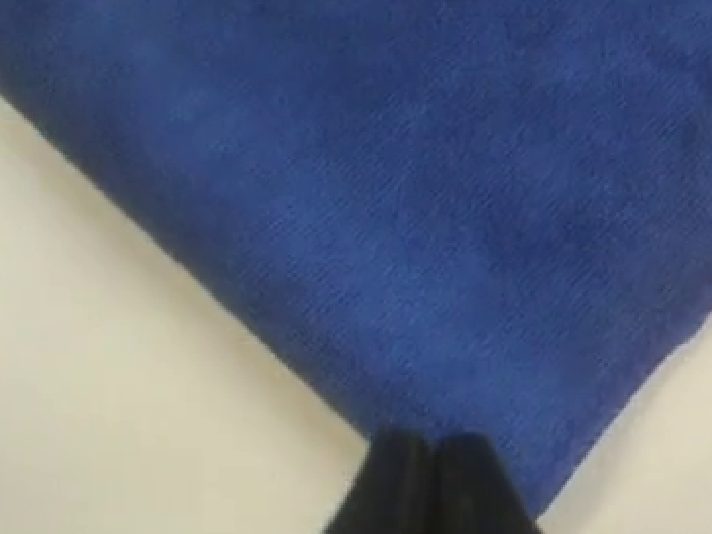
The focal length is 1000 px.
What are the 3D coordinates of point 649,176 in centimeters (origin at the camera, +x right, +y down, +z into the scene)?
(5.3, -1.6, 17.8)

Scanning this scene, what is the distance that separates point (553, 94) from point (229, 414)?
0.084 m

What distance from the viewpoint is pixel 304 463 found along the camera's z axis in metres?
0.184

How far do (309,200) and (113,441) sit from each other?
57 mm

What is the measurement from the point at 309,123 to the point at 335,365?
4.4 cm

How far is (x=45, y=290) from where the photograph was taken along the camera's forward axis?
193mm

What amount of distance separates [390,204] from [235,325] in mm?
37

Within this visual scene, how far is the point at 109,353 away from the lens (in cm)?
19.1

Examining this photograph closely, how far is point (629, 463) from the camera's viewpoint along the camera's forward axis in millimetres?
178

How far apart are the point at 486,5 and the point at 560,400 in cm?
7.4

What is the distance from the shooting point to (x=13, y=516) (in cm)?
19.0

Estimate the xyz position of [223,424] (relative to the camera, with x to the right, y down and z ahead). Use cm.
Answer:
(-2.4, 2.9, 18.7)

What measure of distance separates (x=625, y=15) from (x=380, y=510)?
0.393 ft

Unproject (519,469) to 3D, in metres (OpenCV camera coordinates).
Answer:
(0.028, 0.035, 0.172)

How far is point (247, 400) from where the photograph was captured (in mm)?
187

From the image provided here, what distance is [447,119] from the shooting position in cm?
18.3

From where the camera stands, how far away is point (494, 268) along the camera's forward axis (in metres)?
0.179

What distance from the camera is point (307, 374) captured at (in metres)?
0.177
